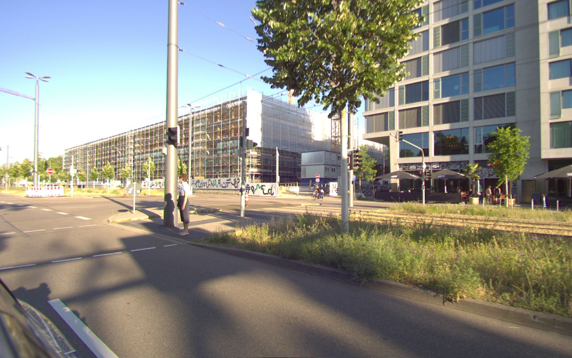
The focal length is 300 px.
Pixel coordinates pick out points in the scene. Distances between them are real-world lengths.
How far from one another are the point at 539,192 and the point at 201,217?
107 feet

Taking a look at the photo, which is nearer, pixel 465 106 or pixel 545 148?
pixel 545 148

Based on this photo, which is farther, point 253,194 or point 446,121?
point 253,194

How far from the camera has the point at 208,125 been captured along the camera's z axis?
7304 cm

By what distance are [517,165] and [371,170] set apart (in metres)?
16.8

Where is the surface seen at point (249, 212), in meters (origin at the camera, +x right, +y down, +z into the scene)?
(-1.52, 1.61, 14.26)

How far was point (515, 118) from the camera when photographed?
31.0 meters

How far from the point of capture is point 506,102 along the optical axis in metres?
31.6

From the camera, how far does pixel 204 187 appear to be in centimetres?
6043

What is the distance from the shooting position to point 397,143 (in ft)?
128

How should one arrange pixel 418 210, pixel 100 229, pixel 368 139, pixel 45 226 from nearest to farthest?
pixel 100 229, pixel 45 226, pixel 418 210, pixel 368 139

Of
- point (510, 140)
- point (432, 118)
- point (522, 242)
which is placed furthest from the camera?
point (432, 118)

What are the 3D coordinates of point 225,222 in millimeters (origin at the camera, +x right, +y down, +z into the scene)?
(-1955, 1519, 10413)

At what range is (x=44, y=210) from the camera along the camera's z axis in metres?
16.1

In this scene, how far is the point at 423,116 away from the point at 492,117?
7082 millimetres

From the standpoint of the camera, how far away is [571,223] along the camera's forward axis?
1040cm

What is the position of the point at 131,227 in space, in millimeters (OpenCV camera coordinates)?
(-4929, 1590, 9776)

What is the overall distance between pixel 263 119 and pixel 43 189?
1741 inches

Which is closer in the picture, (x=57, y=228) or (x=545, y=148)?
(x=57, y=228)

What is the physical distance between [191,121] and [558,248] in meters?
79.3

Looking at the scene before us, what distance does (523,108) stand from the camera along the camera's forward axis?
3054cm

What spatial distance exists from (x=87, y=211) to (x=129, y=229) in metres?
7.86

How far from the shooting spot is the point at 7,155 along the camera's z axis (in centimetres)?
6475
